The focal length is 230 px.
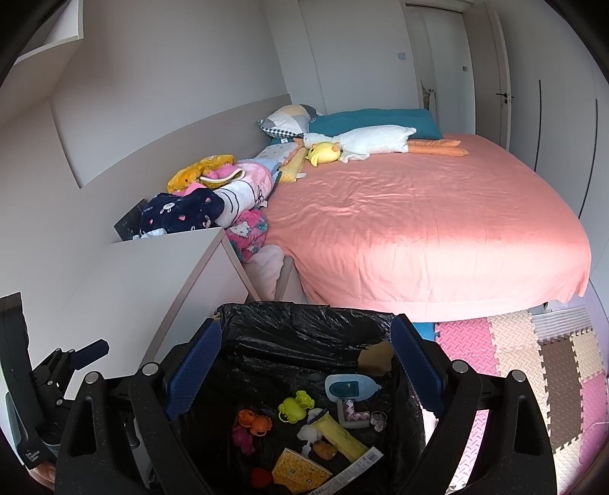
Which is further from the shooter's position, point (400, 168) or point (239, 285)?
point (400, 168)

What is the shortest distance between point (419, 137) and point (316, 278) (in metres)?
1.301

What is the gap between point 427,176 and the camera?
1003 millimetres

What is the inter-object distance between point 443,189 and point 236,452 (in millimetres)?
1178

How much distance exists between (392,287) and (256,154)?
4.397ft

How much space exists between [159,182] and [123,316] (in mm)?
674

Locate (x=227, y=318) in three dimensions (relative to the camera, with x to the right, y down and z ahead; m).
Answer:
(-0.141, 0.109, 0.389)

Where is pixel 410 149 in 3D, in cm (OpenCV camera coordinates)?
(66.3, -69.0, 127.6)

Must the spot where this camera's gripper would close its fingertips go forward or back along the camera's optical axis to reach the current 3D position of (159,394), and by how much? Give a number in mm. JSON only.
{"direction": "back", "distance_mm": 69}

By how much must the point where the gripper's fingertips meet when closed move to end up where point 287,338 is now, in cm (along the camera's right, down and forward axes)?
(-3.4, 10.6, 26.4)

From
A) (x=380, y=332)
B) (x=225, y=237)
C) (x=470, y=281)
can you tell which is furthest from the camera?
(x=470, y=281)

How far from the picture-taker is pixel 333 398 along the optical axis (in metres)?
0.405

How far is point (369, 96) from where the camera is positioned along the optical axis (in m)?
2.184

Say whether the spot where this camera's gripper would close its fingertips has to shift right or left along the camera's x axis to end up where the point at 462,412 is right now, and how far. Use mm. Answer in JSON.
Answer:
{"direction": "right", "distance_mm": 46}

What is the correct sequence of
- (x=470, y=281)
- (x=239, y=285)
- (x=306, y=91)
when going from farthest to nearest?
(x=306, y=91), (x=470, y=281), (x=239, y=285)

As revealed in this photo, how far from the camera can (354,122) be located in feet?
4.892

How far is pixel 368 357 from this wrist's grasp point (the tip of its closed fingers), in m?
0.320

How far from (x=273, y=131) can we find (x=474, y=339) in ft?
6.125

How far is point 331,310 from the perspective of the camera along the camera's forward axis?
34.2cm

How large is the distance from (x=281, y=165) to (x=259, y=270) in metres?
0.822

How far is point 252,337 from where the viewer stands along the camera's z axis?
408 mm

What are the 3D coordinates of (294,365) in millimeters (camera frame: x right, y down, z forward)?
(-24, 219, 439)

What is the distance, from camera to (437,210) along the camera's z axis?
798 millimetres

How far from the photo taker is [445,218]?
0.753 metres

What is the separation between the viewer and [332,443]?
1.077 feet

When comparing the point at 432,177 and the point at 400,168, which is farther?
the point at 400,168

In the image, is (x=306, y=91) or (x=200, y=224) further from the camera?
(x=306, y=91)
